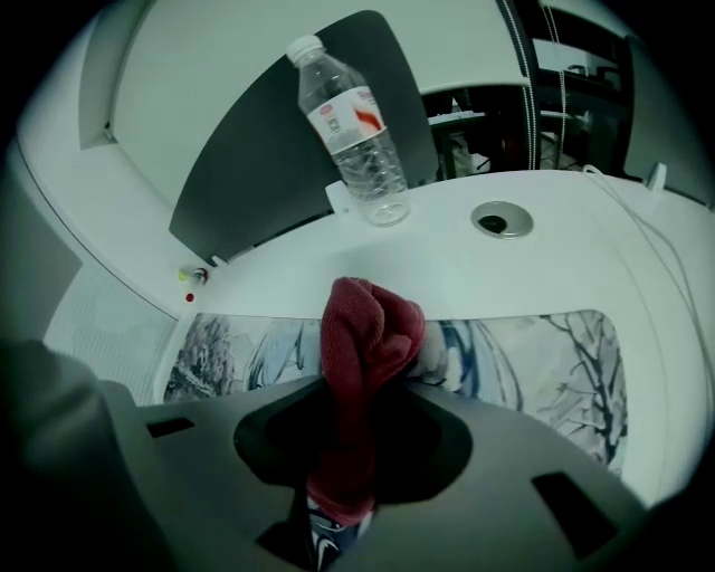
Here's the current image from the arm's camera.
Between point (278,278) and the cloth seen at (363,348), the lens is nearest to the cloth seen at (363,348).
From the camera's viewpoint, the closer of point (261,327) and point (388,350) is point (388,350).
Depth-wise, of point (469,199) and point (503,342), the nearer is point (503,342).
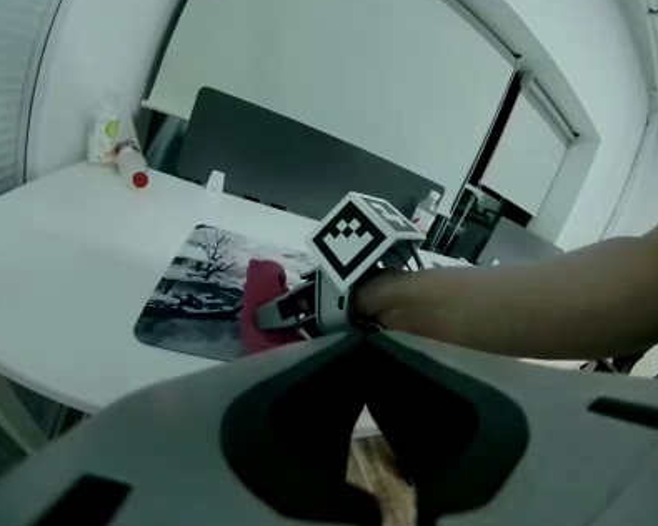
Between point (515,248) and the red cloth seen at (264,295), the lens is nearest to the red cloth seen at (264,295).
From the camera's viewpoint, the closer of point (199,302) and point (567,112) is point (199,302).
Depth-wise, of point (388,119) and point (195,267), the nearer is point (195,267).
